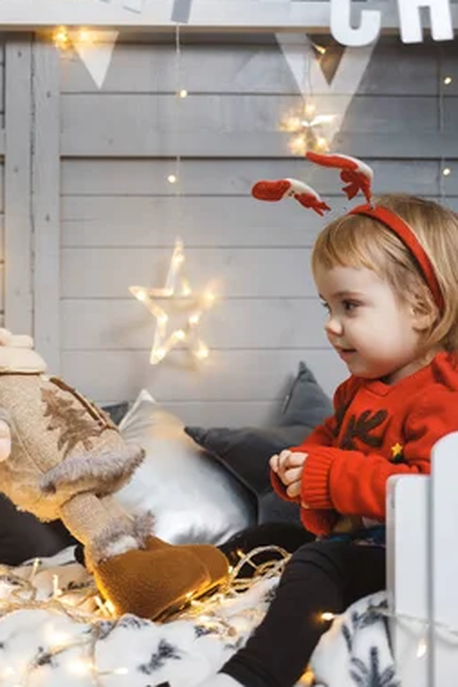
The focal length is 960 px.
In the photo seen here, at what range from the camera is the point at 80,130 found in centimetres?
206

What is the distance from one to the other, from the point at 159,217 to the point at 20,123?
35cm

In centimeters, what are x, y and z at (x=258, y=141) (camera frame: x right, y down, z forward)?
(6, -44, 208)

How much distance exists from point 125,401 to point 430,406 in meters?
0.98

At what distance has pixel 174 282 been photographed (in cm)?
201

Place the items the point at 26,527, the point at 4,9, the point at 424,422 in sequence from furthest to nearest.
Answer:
1. the point at 4,9
2. the point at 26,527
3. the point at 424,422

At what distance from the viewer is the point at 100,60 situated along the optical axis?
2068mm

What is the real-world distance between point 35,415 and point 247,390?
2.85 feet

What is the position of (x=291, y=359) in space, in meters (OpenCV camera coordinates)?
(0.13, 0.04, 2.06)

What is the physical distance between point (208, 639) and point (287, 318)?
1101 millimetres

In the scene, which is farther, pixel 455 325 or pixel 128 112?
pixel 128 112

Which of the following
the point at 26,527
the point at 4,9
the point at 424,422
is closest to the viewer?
the point at 424,422

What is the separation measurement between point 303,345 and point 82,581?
0.83 m

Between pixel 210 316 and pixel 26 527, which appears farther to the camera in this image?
pixel 210 316

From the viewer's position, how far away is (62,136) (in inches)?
80.8

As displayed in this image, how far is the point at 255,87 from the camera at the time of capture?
6.84ft

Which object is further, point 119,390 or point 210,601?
point 119,390

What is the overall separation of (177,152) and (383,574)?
1196 mm

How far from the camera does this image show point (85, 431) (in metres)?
1.27

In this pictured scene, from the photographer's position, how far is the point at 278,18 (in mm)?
1981

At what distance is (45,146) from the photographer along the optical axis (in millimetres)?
2039

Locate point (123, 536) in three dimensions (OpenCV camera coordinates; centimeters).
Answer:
(-14, 25, 124)

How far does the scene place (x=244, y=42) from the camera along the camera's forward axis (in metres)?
2.08
